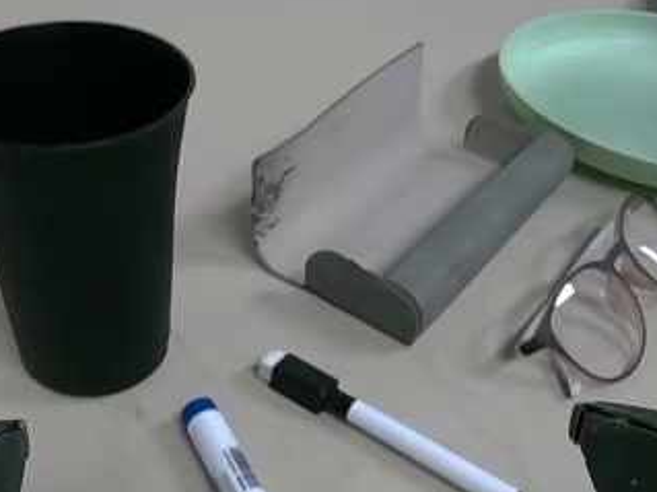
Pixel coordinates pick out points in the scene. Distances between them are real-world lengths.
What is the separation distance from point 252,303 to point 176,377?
4.9 centimetres

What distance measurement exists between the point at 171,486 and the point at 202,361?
2.18 inches

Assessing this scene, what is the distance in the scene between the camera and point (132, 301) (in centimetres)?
25.9

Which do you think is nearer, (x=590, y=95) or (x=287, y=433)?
(x=287, y=433)

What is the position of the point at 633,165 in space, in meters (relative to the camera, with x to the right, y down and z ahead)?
(0.139, -0.036, 0.403)

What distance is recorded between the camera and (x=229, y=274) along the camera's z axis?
33.1 centimetres

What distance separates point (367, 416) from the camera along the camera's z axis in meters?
0.278

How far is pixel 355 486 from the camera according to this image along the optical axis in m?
0.263

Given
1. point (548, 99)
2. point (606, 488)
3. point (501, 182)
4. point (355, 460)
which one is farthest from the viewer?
point (548, 99)

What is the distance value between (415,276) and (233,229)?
0.085 meters

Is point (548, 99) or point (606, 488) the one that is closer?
point (606, 488)

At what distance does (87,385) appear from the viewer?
27.1 cm

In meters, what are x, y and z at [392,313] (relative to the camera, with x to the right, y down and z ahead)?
(0.024, 0.027, 0.314)

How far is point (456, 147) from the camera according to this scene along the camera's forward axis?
1.393 feet

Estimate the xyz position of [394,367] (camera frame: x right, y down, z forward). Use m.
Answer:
(0.024, 0.046, 0.304)

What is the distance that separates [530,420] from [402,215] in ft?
0.373

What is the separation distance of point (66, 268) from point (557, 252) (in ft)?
0.716

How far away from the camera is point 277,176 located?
13.50 inches

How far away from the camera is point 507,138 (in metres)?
0.408

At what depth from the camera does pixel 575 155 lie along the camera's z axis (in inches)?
16.39

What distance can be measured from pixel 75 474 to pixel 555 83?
358mm

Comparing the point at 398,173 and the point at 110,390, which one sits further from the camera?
the point at 398,173

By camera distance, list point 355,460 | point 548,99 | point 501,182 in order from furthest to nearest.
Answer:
point 548,99
point 501,182
point 355,460
